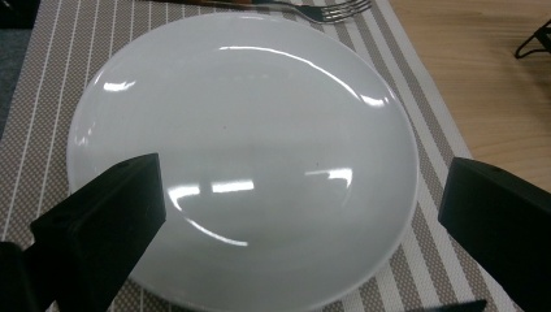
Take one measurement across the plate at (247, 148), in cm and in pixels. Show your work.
Actual span ≈ 19.6 cm
Edges: (66, 161), (419, 161)
Apparent span = 419 - 66 = 353 px
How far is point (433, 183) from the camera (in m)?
0.19
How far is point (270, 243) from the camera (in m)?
0.15
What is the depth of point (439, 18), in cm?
28.5
